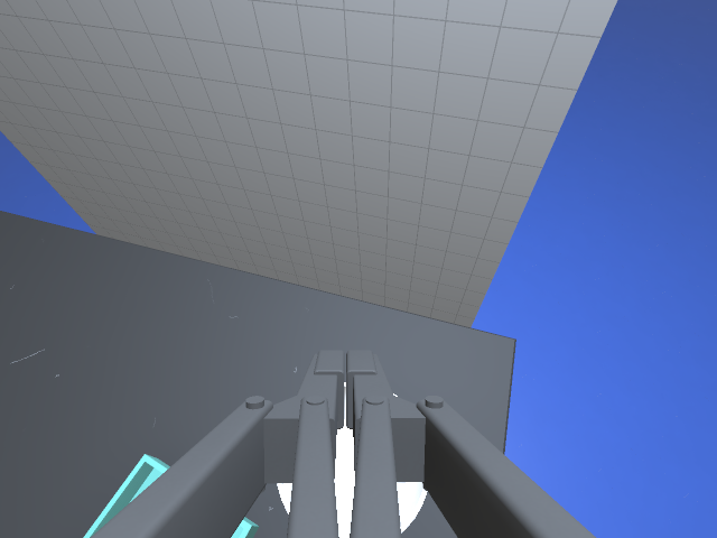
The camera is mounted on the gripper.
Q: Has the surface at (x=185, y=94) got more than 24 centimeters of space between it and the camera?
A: Yes
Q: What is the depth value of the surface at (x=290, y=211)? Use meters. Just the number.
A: 0.726
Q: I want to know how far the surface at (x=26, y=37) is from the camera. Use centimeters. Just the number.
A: 57.3
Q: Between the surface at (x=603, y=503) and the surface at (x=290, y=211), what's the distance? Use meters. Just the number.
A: 1.040
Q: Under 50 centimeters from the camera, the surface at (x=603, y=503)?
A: No
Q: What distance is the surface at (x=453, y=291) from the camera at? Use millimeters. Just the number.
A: 784
